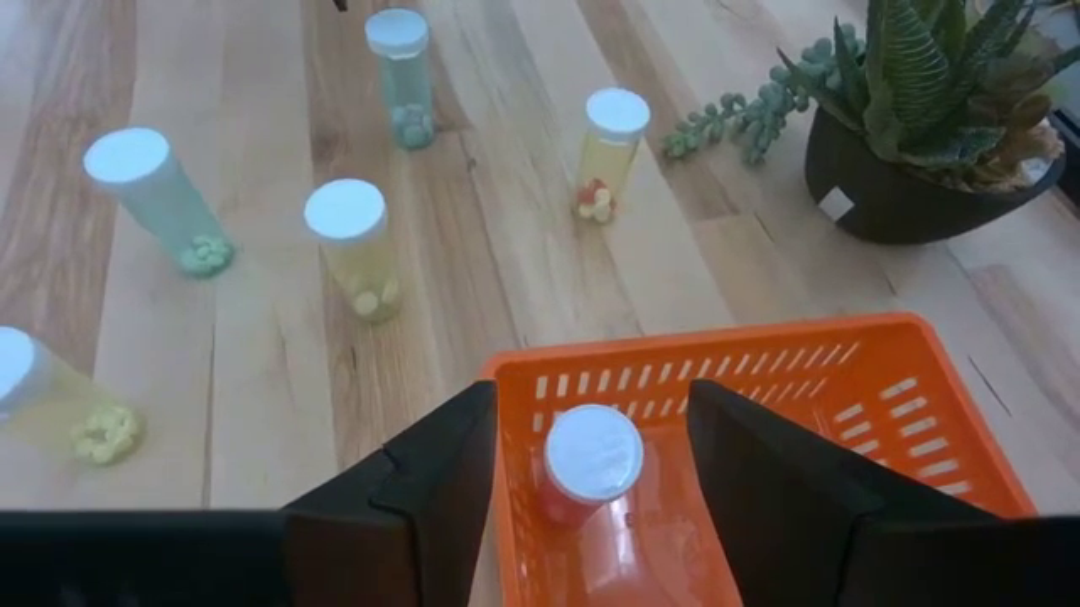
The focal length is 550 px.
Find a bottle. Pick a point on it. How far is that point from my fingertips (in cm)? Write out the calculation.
Where the fingertips would meet: at (594, 399), depth: about 10.9 cm
Bottle: at (593, 459), depth: about 14.5 cm
Ahead = object depth - fingertip depth = 14.5 - 10.9 = 3.6 cm
Right of the fingertips: about 0.3 cm
Down from the fingertips: about 2.2 cm
Distance = sqrt(ahead^2 + right^2 + down^2) = sqrt(3.6^2 + 0.3^2 + 2.2^2) = 4.2 cm
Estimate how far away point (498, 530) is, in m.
0.14
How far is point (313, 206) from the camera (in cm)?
18.4
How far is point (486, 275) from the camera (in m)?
0.25
